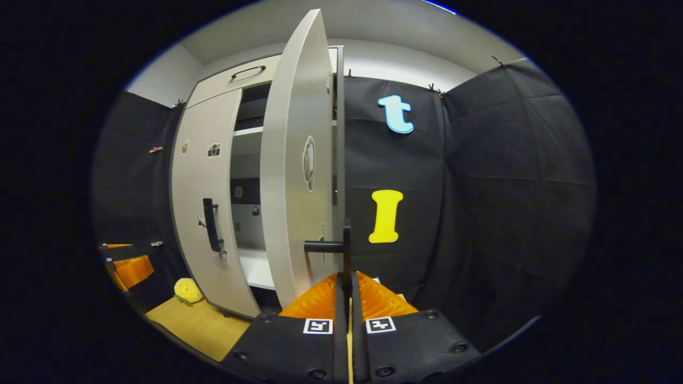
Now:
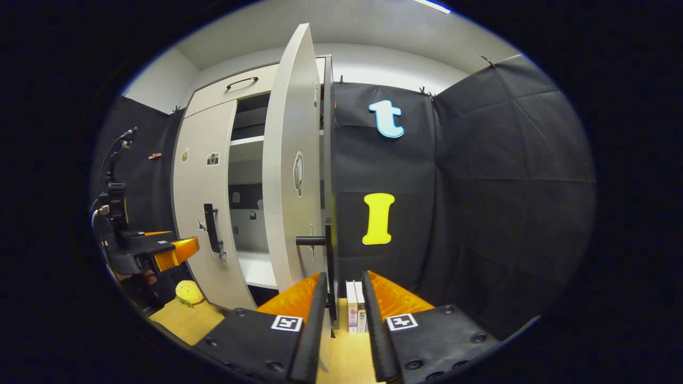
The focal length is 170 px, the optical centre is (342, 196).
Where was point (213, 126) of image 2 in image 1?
[216, 116]
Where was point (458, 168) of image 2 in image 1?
[468, 167]
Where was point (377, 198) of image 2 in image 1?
[385, 195]
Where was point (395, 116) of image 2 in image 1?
[404, 112]
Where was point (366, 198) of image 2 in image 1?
[374, 195]
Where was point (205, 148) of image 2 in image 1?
[206, 139]
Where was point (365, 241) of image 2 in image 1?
[371, 239]
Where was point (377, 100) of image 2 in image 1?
[386, 94]
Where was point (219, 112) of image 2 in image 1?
[223, 102]
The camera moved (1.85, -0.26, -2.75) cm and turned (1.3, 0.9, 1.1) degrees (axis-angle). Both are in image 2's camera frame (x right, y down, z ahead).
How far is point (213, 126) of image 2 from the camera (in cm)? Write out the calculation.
In image 1: (216, 116)
Lens distortion: too large to triangulate
Depth by eye: about 31.8 cm
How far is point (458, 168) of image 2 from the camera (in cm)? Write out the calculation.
In image 1: (468, 167)
Lens distortion: too large to triangulate
Depth by eye: about 65.5 cm
